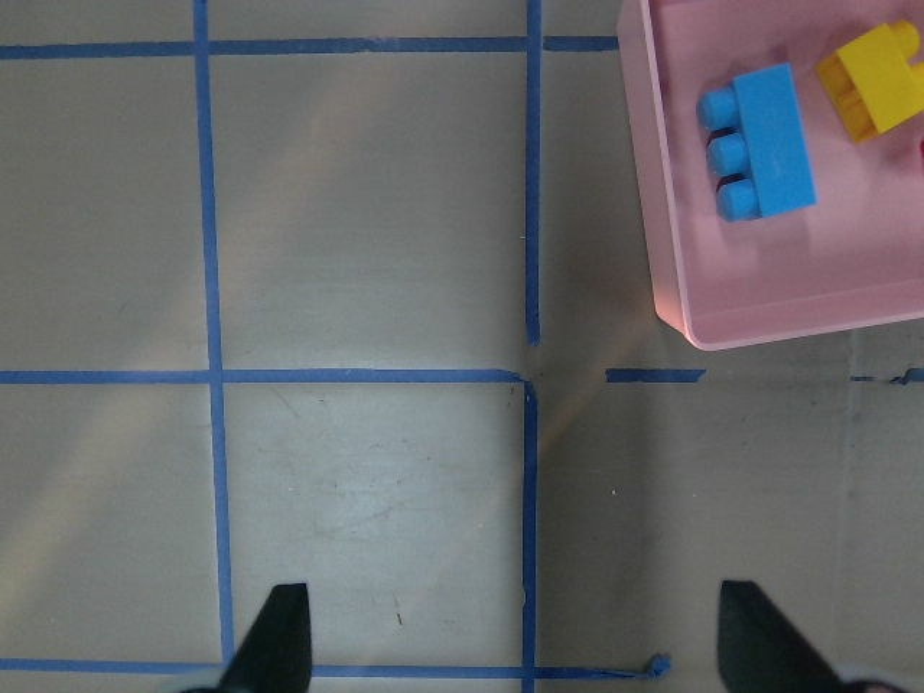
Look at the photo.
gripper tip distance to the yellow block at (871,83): 445 millimetres
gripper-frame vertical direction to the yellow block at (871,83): up
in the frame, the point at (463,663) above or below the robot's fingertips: below
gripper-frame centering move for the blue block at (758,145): right by 181 millimetres, up by 161 millimetres
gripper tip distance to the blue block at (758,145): 393 millimetres
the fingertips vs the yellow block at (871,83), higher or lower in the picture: lower
